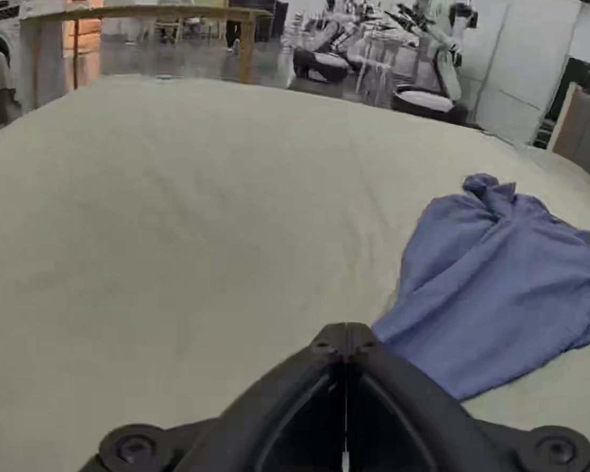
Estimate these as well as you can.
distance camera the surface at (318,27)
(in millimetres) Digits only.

3251

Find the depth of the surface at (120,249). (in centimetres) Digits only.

29.4

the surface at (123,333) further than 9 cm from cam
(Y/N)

Y

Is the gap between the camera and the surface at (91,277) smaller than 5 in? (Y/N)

N

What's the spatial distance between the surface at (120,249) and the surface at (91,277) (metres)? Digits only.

0.047

